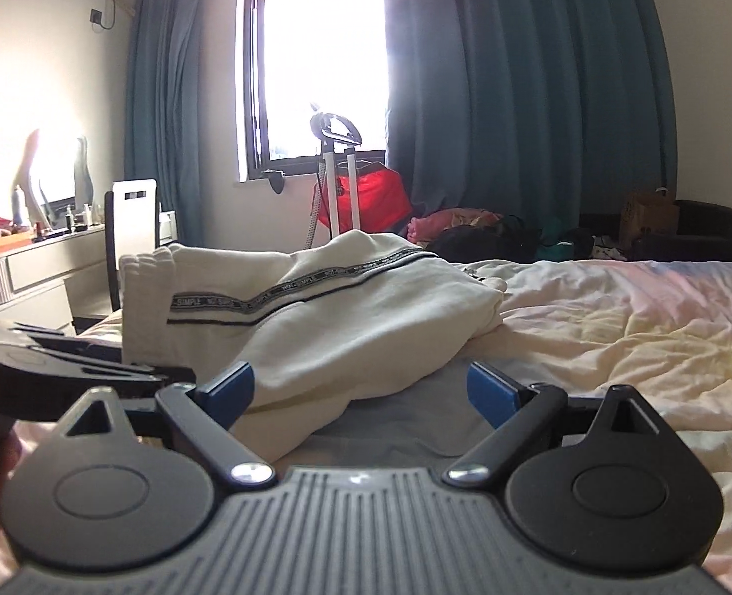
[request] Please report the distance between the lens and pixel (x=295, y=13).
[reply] 1627 mm
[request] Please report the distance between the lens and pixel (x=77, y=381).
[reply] 113 mm
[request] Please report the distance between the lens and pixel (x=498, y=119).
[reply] 1513 mm
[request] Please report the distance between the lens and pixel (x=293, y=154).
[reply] 1911 mm
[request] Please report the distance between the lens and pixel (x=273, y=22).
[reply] 1660 mm
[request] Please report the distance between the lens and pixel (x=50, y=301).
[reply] 976 mm
